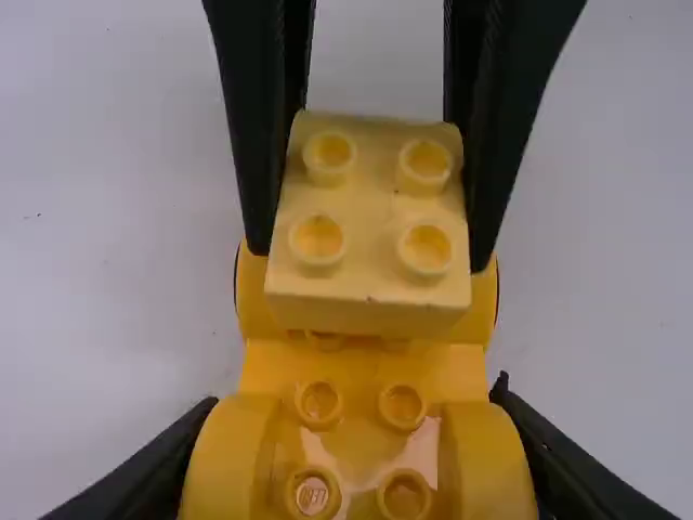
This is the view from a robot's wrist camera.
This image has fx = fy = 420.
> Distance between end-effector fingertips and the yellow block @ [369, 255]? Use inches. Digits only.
1.8
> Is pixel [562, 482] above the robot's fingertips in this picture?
no
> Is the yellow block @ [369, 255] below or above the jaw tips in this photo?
above
